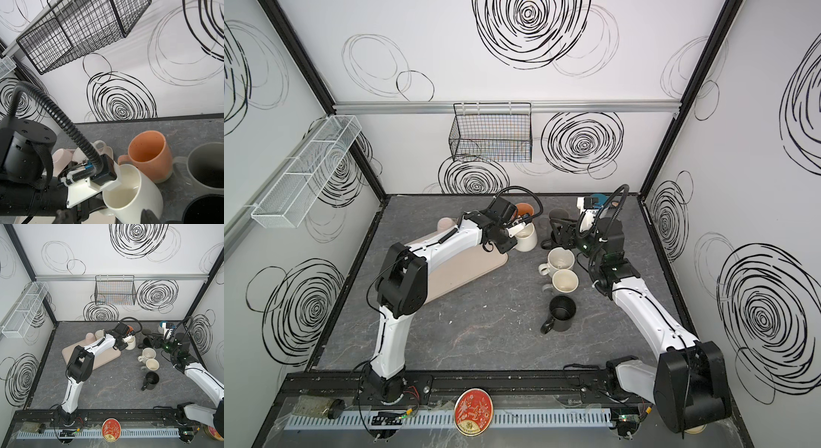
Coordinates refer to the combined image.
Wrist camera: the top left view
the white mug @ x=136, y=200 offset from the jaw tips along pointing direction: 10 cm
the grey mug @ x=218, y=168 side relative to gripper (left/right): right
the grey mug @ x=218, y=168 offset from the jaw tips along pointing direction: 16 cm
required lateral move for the white mug @ x=136, y=200: right
